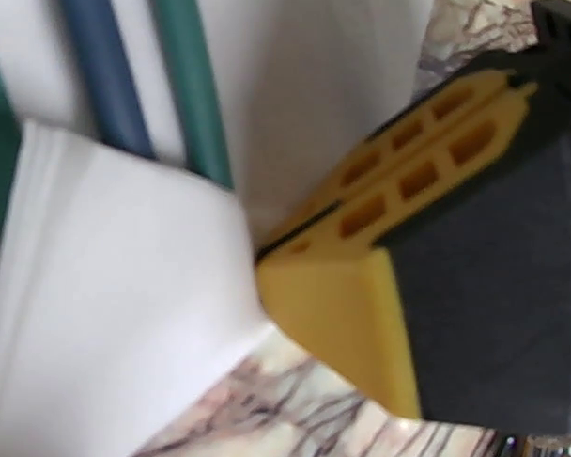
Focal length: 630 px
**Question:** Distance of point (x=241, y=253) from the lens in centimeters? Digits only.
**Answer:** 11.8

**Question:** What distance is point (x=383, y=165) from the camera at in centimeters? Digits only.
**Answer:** 11.8

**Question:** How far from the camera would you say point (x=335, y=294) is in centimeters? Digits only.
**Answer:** 10.3

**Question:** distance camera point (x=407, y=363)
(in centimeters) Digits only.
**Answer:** 9.9

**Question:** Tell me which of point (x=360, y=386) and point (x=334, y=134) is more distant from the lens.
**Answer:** point (x=334, y=134)

